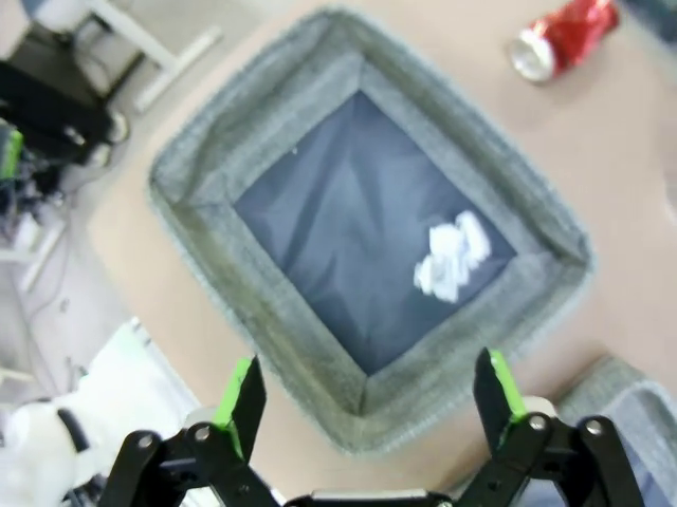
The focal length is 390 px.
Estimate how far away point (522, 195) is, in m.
0.25
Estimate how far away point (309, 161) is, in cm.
33.9
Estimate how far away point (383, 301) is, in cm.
31.8
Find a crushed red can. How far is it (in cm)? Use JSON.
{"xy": [560, 38], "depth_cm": 25.8}
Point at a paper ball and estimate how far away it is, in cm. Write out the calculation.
Location: (452, 255)
Edge pixels: (423, 293), (475, 218)
Apparent size = √((475 − 423)² + (293 − 218)²) = 91 px
Real size ≈ 7.5 cm
Depth = focal length × real size ÷ apparent size = 390 × 7.5 ÷ 91 = 32.1 cm
